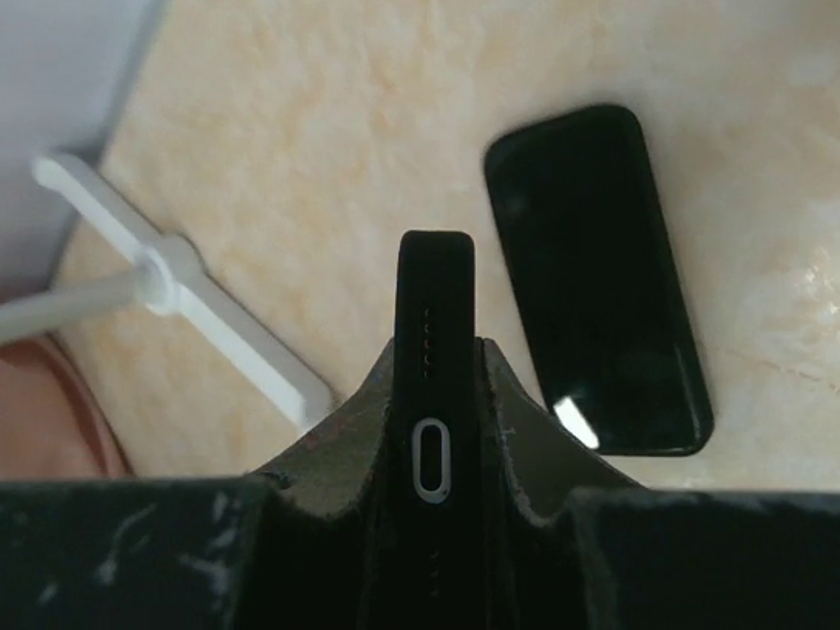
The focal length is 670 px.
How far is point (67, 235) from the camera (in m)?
0.654
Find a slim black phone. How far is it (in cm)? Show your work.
Position in the image: (569, 173)
Edges: (554, 118), (638, 454)
Size in the image = sqrt((638 - 554)^2 + (454 - 118)^2) = 346 px
True size ≈ 15.0 cm
Distance from the camera = focal length * true size / size in the image = 670 * 15.0 / 346 = 29.0 cm
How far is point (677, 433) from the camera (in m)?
0.278
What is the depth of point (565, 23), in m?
0.274
